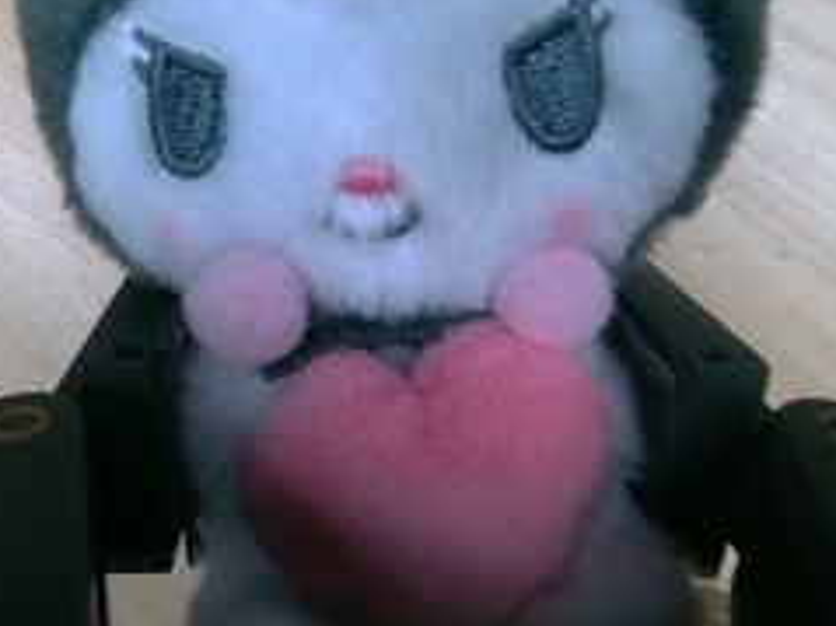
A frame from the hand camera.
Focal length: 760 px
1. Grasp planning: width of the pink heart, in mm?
About 28 millimetres
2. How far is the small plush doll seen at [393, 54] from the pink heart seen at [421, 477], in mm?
About 35 millimetres
